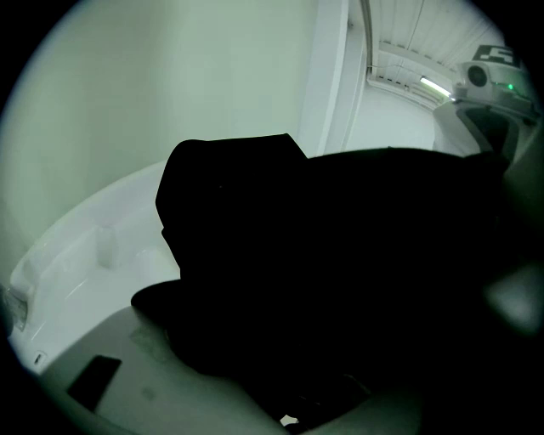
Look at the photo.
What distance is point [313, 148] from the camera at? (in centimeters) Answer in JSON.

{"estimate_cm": 85.5}

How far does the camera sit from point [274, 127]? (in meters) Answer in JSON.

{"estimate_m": 0.615}

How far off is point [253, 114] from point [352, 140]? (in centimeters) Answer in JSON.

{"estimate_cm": 261.1}

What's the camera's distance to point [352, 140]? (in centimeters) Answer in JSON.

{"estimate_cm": 212.2}

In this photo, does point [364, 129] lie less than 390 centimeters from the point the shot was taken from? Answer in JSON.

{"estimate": true}

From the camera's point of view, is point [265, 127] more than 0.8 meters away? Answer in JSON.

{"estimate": false}

